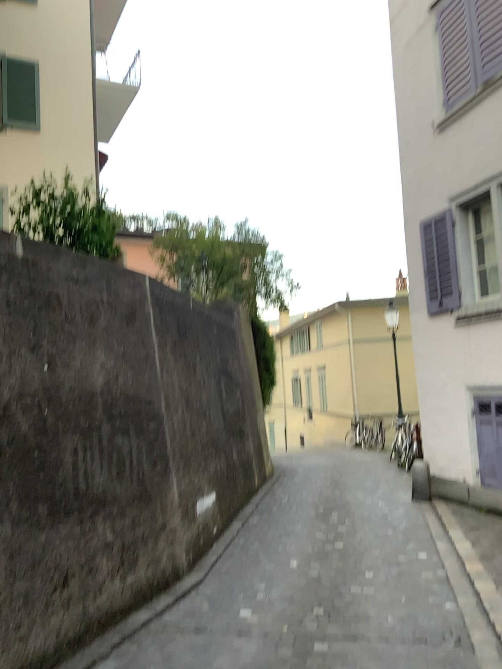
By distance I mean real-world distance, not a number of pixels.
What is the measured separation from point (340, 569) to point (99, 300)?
3068mm

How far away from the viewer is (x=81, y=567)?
12.0 feet

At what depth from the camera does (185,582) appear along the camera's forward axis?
4.74 metres

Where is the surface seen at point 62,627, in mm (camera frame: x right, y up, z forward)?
(-1149, -1790, 3381)

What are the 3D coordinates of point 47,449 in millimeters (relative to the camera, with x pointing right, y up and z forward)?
(-1303, -744, 3541)

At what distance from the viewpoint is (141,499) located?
457 centimetres

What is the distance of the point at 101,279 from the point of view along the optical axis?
14.6ft

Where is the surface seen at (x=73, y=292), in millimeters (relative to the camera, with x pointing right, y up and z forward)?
(-1321, 295, 4113)

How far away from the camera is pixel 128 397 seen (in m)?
4.60

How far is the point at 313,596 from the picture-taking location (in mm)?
4293

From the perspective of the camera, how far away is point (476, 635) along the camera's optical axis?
361cm

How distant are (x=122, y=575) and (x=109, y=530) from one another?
35cm

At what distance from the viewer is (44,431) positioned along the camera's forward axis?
140 inches

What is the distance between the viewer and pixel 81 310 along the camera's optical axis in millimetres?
4172
